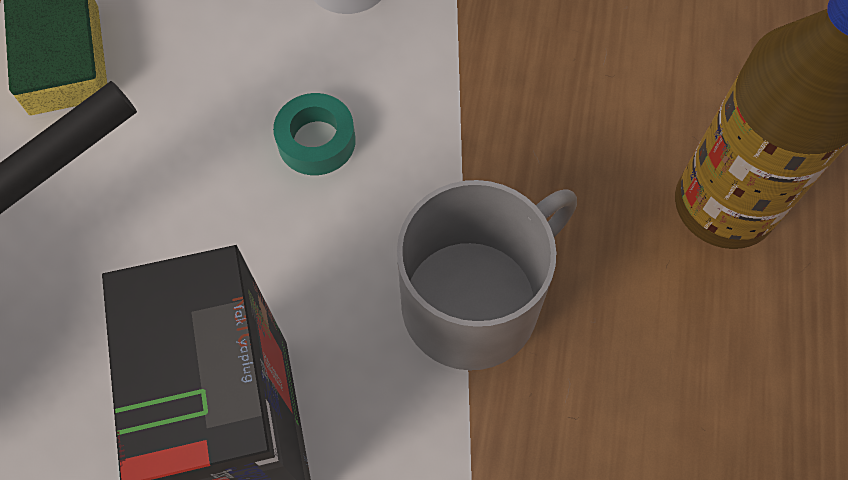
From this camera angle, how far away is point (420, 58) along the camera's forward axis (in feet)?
2.044

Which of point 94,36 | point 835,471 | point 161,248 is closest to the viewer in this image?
point 835,471

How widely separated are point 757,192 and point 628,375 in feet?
0.438

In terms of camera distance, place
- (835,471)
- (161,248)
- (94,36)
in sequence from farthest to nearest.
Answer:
1. (94,36)
2. (161,248)
3. (835,471)

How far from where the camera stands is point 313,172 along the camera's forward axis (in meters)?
0.580

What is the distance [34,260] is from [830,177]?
536 millimetres

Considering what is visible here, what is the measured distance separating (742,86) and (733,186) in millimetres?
69

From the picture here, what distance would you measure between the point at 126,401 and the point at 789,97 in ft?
1.129

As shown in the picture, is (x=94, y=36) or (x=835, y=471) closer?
(x=835, y=471)

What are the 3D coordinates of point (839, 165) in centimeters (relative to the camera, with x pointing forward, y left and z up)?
(58.6, -28.5, 5.1)

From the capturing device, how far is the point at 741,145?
0.469 m

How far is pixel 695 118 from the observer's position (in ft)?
1.974

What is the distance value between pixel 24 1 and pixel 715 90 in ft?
1.627

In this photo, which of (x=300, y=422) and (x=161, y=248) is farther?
(x=161, y=248)

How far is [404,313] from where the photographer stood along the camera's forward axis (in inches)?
20.35

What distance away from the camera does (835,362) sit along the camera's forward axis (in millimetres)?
529

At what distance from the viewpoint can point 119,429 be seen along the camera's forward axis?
0.360m

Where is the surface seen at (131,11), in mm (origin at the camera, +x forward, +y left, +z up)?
(642, 220, 172)

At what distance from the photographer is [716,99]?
0.608 metres

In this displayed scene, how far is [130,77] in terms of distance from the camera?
24.31 inches

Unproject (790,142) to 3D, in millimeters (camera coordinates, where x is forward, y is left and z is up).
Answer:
(441, -189, 50)

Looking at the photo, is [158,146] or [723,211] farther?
[158,146]

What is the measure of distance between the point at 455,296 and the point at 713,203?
0.169 metres
